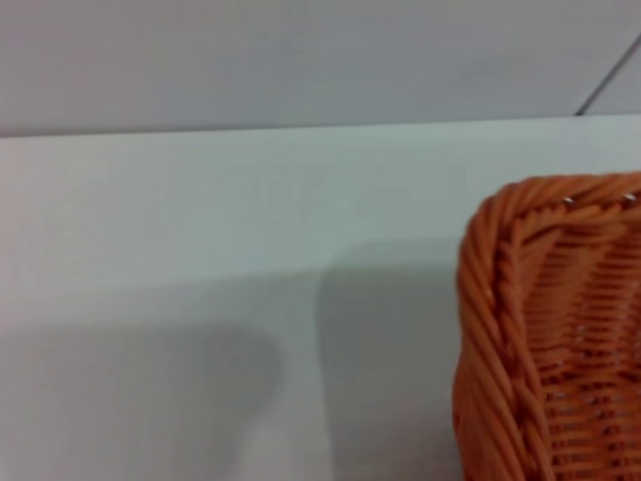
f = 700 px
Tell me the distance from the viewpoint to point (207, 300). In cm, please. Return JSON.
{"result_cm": 29}

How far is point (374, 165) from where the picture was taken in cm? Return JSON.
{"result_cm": 34}

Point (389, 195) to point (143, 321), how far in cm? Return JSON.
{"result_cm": 13}

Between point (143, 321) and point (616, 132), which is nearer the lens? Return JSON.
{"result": "point (143, 321)"}

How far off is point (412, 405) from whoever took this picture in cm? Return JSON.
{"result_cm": 29}

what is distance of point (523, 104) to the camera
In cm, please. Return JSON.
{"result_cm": 37}

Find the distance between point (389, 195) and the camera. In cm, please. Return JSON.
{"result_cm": 34}

